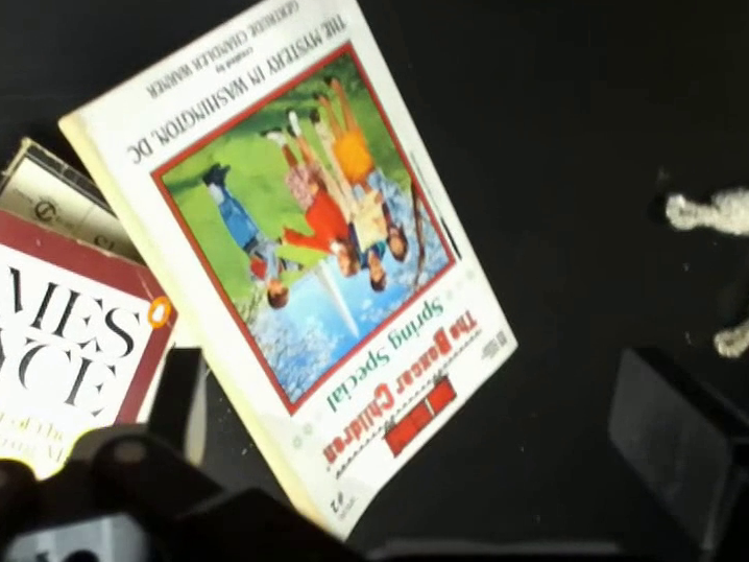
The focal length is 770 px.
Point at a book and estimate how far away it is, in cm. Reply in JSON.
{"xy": [254, 155], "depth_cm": 28.3}
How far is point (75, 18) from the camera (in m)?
0.282
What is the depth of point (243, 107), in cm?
28.0
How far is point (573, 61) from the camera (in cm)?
35.8
